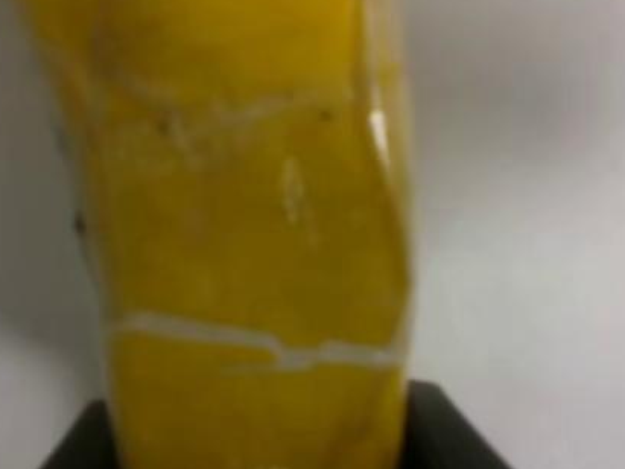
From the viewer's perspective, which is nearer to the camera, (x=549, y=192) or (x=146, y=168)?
(x=146, y=168)

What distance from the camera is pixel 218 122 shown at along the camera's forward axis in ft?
0.323

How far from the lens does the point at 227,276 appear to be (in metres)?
0.101

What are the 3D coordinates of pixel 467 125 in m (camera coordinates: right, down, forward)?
(0.021, -0.015, 0.129)

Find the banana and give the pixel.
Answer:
(250, 172)

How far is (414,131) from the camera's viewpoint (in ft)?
0.421

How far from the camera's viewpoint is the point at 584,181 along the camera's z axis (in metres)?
0.133

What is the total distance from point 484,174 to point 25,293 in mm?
68

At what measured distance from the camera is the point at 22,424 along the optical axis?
0.145m

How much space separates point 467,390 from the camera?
0.147 meters

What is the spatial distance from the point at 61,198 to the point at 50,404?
0.034 m

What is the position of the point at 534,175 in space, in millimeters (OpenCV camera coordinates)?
(31, -8, 133)

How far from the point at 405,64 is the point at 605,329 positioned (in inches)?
2.08

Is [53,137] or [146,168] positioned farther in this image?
[53,137]

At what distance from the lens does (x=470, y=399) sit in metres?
0.147

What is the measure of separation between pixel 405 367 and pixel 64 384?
0.053 m

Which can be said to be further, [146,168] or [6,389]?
[6,389]

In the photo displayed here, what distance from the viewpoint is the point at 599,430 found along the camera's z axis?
0.495ft
